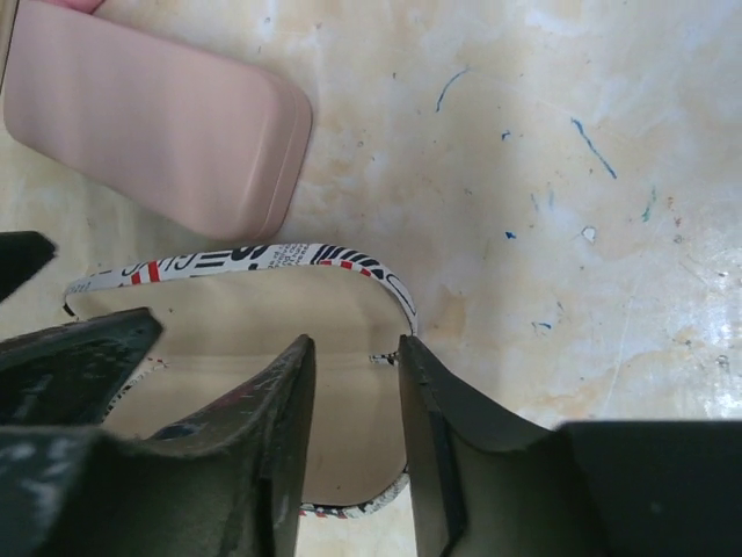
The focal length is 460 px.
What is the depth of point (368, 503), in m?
0.14
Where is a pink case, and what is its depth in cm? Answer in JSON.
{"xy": [194, 132], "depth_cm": 17.9}
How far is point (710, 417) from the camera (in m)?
0.14
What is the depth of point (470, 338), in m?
0.17
